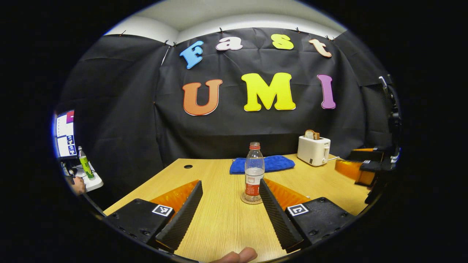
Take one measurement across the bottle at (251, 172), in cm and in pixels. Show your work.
True size ≈ 5.5 cm
Opposite edges: (244, 172), (264, 174)
Apparent size = sqrt((264 - 244)^2 + (174 - 172)^2) = 20 px
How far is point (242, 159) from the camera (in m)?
0.65
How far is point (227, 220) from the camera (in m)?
0.22
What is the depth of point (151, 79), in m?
0.67
